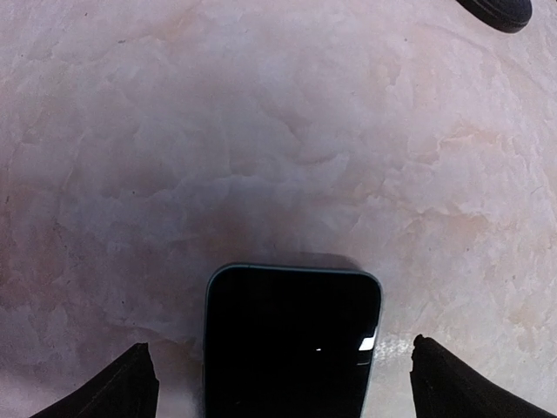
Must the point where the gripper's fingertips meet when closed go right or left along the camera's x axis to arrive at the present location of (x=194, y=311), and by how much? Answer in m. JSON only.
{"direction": "left", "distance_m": 0.036}

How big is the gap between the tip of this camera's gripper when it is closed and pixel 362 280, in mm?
45

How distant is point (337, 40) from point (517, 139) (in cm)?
12.9

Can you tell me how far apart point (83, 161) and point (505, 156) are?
222mm

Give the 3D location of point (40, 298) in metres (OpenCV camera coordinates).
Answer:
(-0.109, 0.040, 0.106)

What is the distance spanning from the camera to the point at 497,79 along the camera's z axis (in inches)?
5.93

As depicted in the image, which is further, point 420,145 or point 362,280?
point 420,145

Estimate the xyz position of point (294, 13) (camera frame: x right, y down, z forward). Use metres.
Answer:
(0.007, -0.097, 0.131)

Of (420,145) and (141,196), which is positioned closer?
(141,196)

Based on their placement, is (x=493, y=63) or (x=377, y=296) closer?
(x=377, y=296)

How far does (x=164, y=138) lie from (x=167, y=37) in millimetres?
51

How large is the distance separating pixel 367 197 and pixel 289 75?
2.54 inches

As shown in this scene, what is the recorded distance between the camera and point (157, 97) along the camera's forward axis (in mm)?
119

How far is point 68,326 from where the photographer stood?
108 mm

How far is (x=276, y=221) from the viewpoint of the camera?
125 millimetres

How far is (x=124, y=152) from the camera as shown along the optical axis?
0.382 feet

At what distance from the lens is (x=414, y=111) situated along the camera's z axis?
0.138 meters

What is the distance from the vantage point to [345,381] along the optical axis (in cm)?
11.7

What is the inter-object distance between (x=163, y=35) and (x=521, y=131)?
0.216m

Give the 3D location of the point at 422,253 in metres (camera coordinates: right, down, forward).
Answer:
(0.068, 0.021, 0.134)

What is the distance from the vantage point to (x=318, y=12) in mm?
133

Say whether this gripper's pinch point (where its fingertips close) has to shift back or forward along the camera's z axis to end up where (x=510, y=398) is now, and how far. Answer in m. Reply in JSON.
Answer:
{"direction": "back", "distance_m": 0.044}

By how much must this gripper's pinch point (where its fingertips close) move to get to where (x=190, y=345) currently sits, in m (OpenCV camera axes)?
(-0.038, 0.006, 0.022)

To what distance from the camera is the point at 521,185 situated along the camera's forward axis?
0.149 m

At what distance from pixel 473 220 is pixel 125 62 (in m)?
0.189
